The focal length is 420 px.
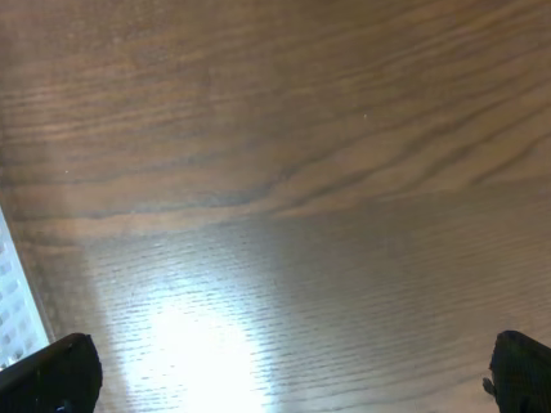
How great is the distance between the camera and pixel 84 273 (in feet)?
1.002

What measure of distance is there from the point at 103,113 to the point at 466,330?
30.8 cm

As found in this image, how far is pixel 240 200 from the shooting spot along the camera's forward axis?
0.295 metres

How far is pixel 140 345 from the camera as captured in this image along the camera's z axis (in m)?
0.317

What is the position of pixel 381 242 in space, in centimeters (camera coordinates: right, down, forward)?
(7.7, 2.6, 30.1)

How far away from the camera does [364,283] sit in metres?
0.308

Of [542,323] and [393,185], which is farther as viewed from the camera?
[542,323]

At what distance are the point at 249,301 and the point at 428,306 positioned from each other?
135 millimetres

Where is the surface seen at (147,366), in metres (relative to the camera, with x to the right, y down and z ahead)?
(-0.098, 0.123, 0.320)

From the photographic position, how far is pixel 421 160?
28.9 cm

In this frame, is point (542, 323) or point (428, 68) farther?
point (542, 323)

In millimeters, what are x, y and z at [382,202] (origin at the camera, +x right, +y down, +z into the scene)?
(77, -3, 295)

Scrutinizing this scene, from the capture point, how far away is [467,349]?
31.8 centimetres

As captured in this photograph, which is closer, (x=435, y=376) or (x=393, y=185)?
(x=393, y=185)

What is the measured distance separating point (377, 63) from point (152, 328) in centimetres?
24.9

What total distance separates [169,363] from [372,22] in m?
0.285

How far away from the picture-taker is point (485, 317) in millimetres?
313

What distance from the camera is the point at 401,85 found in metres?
0.279

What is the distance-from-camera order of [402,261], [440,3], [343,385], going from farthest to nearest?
[343,385], [402,261], [440,3]

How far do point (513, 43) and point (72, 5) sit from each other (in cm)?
28.8

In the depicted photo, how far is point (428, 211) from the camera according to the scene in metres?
0.297

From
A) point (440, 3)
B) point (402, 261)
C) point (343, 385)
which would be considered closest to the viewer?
point (440, 3)

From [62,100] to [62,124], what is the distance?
1.5 centimetres
